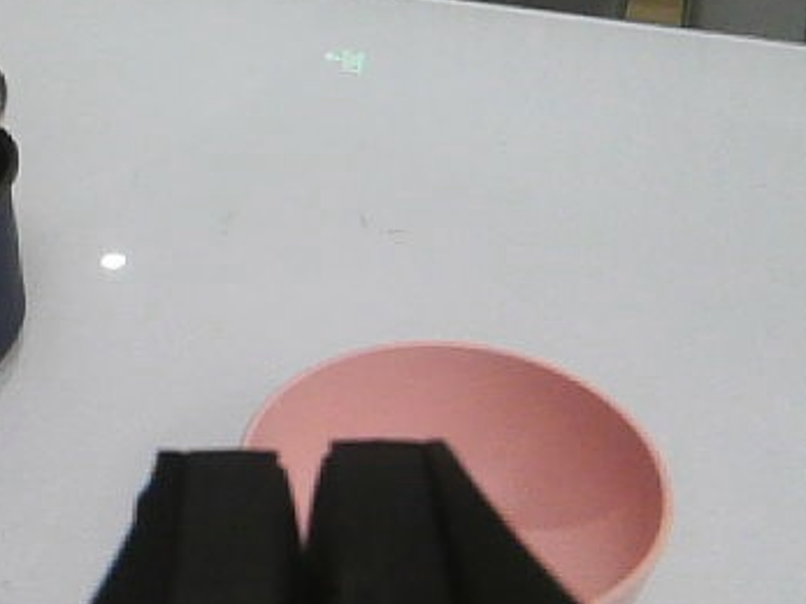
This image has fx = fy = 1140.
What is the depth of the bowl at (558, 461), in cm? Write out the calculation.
Actual size ≈ 13.3 cm
Edges: (272, 398), (667, 520)
Size in the image = √((667 - 272)² + (520 - 398)²) = 413 px
Distance = focal length × actual size / size in the image = 1140 × 13.3 / 413 = 36.7 cm
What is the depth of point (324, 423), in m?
0.410
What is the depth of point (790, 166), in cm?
68.3
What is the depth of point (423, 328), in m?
0.537
